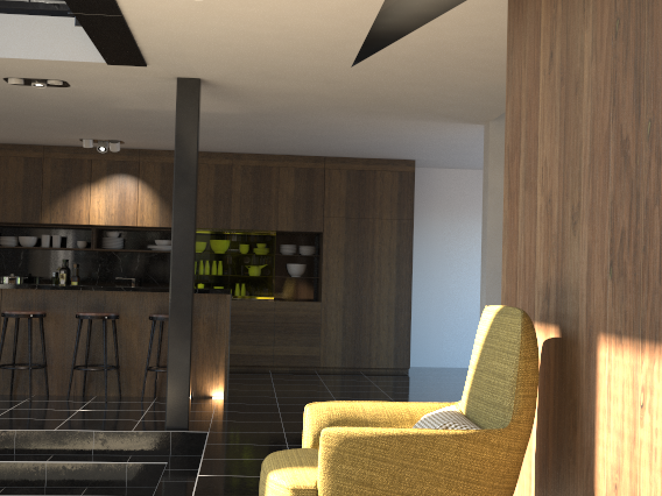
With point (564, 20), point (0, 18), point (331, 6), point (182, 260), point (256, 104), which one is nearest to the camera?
point (564, 20)

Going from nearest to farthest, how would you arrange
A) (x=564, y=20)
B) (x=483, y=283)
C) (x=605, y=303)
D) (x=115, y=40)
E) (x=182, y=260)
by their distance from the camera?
1. (x=605, y=303)
2. (x=564, y=20)
3. (x=115, y=40)
4. (x=182, y=260)
5. (x=483, y=283)

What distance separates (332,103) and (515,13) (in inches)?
166

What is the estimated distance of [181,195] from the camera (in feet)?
26.1

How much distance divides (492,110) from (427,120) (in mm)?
884

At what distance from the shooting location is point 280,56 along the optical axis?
7101 mm

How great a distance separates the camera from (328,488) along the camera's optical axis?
355cm

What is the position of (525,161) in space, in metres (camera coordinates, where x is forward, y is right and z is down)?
(4.58, 0.87, -0.39)

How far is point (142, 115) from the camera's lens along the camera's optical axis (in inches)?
396

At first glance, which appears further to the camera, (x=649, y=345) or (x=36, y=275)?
(x=36, y=275)

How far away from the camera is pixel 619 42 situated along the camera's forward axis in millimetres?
3429

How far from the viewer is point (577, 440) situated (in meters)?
3.75

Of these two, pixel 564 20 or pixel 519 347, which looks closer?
pixel 519 347

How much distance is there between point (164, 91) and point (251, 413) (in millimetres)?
2817

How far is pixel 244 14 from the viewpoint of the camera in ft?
19.6

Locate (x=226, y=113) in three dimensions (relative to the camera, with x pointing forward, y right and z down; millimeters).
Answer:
(9729, -977, -1265)

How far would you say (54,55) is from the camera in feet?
24.6

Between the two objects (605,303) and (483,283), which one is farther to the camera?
(483,283)

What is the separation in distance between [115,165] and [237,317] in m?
2.38

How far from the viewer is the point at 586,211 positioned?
12.2 feet

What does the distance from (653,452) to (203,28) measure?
4221mm

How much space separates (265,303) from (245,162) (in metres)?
1.77

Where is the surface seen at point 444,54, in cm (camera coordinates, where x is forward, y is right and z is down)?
(685, 76, -129)
